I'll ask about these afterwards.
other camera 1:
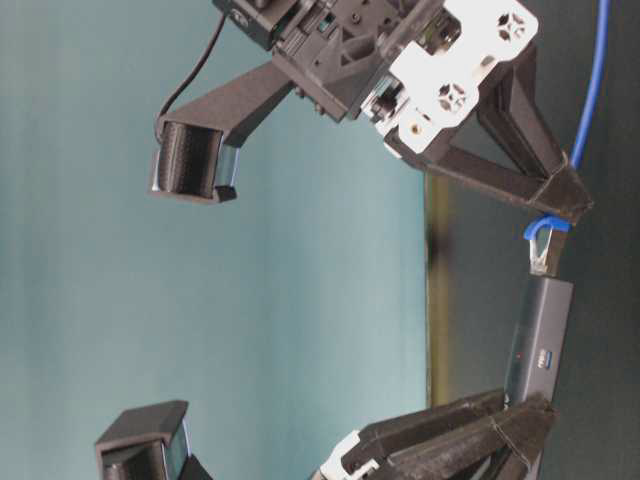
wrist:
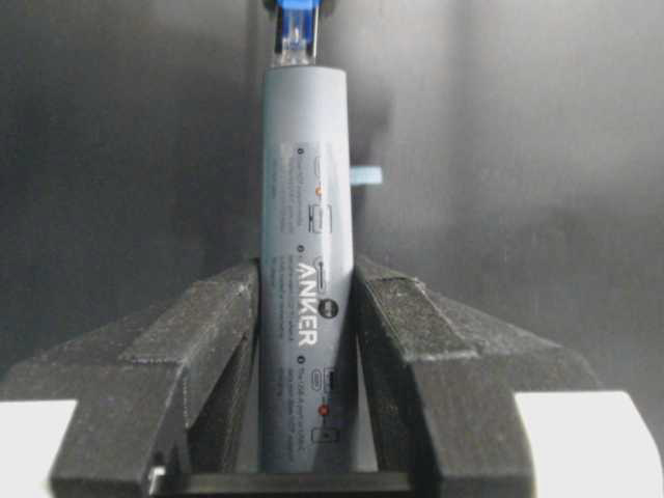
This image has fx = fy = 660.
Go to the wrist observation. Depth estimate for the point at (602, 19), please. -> 0.269 m
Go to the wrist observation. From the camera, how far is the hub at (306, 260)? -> 0.151 m
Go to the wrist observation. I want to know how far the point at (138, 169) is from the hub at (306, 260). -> 0.137 m
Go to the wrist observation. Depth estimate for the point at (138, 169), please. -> 0.264 m
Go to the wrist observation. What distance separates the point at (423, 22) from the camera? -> 0.275 m
